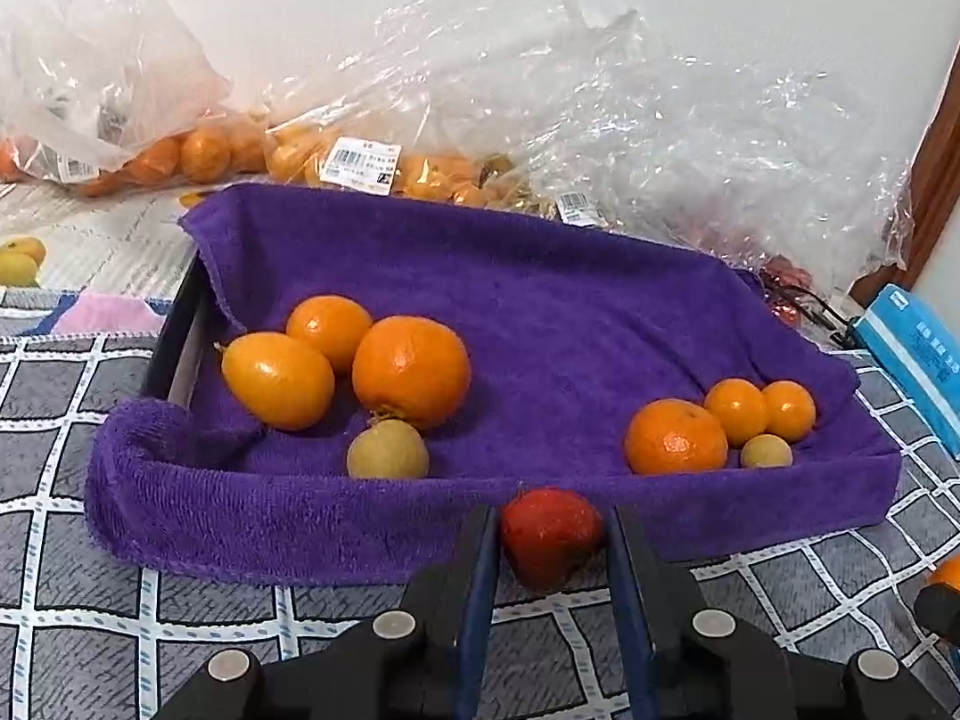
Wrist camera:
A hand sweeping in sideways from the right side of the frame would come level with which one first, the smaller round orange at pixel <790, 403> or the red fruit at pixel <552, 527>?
The smaller round orange

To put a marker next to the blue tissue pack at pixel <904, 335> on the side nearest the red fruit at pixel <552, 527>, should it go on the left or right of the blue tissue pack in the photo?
Left

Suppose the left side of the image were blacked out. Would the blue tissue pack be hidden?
No

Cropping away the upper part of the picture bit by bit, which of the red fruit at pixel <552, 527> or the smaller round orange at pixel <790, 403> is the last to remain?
The red fruit

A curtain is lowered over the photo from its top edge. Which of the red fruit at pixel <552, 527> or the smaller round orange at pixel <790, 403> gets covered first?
The smaller round orange

